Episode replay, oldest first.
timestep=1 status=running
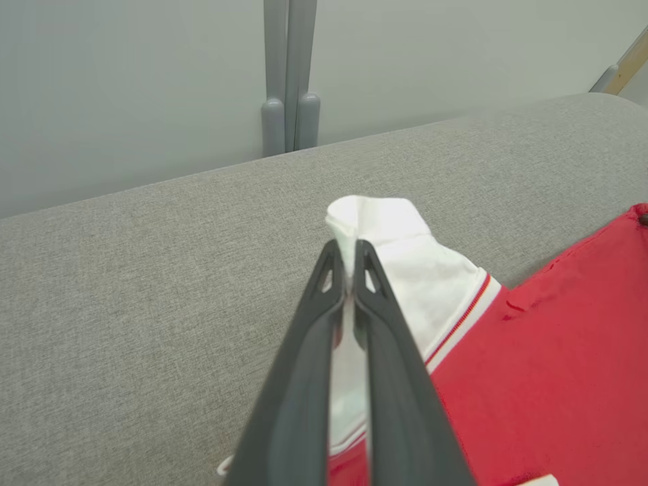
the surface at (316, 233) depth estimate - 25.0 cm.
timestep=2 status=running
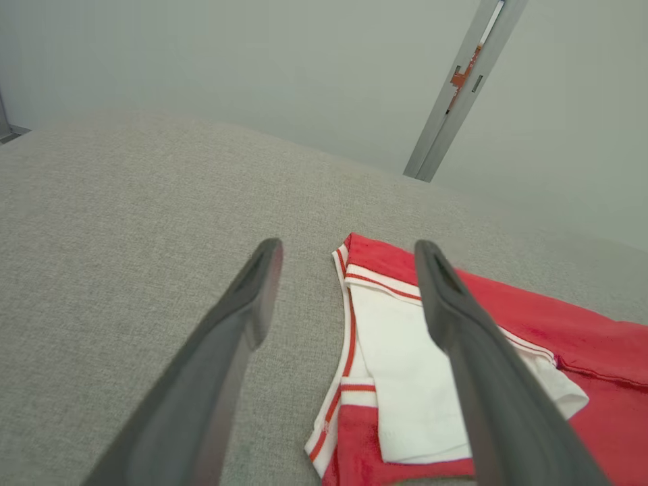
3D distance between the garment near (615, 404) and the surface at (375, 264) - 21.0 cm.
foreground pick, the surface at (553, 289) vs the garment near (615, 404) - The garment near (615, 404).
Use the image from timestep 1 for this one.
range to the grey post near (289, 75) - 52.2 cm.
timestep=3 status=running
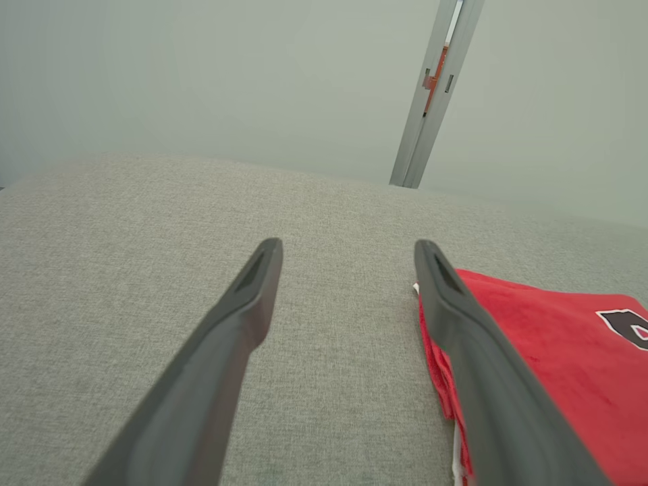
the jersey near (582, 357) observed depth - 20.2 cm.
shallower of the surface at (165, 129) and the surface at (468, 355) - The surface at (468, 355).
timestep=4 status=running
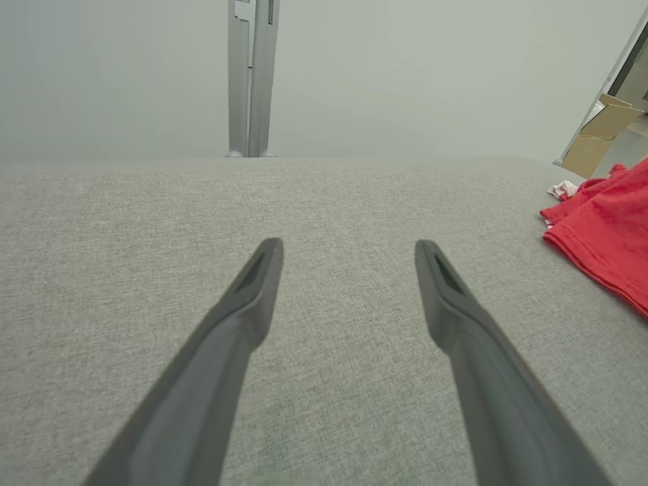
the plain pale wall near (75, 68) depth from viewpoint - 47.7 cm.
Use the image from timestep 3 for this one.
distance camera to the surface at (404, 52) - 62.1 cm.
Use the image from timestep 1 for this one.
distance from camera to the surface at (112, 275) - 21.9 cm.
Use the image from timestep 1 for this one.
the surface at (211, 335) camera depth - 20.2 cm.
